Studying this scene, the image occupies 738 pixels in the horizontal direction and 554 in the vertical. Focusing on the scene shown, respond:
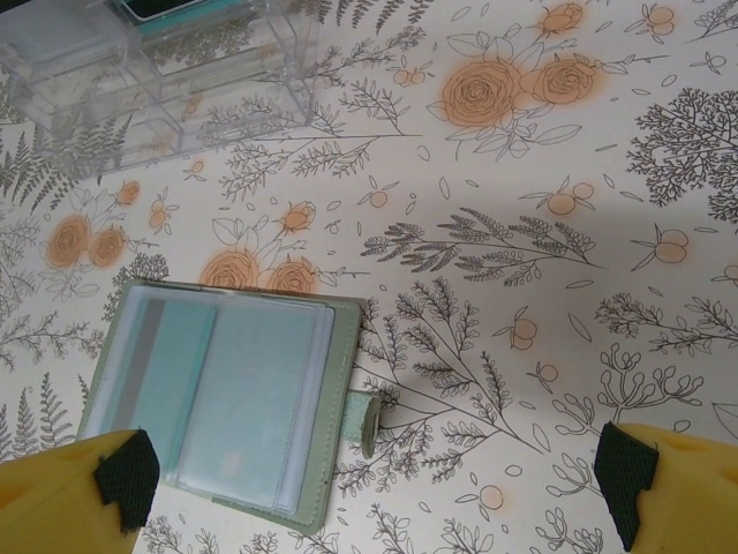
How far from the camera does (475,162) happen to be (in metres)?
0.226

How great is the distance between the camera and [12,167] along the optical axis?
366mm

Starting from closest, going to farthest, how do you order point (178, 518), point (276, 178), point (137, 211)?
point (178, 518) < point (276, 178) < point (137, 211)

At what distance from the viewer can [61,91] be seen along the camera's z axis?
1.223ft

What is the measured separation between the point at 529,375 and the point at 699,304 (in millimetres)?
71

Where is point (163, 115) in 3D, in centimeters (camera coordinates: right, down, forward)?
(-14.9, -11.4, 31.9)

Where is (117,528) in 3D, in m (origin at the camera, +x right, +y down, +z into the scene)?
(-0.046, 0.045, 0.080)

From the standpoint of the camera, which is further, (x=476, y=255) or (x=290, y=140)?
(x=290, y=140)

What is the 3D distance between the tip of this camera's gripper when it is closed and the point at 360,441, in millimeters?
104

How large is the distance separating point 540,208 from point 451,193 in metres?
0.043

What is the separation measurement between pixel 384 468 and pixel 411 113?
181mm

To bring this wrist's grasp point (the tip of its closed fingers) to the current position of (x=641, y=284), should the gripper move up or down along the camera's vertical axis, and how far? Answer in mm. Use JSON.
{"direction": "up", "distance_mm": 32}

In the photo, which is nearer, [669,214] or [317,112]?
[669,214]

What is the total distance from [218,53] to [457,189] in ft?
0.696

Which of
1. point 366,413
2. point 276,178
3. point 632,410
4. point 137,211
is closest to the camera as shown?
point 632,410

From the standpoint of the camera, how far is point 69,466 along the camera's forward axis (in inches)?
2.86

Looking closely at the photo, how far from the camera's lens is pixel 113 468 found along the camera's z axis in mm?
79

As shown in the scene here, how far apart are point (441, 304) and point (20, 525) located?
0.171 m

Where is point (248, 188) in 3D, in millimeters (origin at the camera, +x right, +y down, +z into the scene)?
(-75, -53, 271)

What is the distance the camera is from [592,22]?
0.227 metres

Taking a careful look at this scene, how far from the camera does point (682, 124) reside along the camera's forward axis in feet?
0.646

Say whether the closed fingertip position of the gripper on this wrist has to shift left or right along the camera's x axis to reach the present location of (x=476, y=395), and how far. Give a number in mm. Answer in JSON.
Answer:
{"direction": "right", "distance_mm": 44}

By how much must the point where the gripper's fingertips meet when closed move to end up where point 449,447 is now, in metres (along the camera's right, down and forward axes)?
(0.031, 0.037, 0.097)

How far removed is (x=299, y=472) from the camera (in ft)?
0.665

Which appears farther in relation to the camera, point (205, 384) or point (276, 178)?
point (276, 178)

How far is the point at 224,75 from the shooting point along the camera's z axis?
12.15 inches

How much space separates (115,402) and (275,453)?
10.3 centimetres
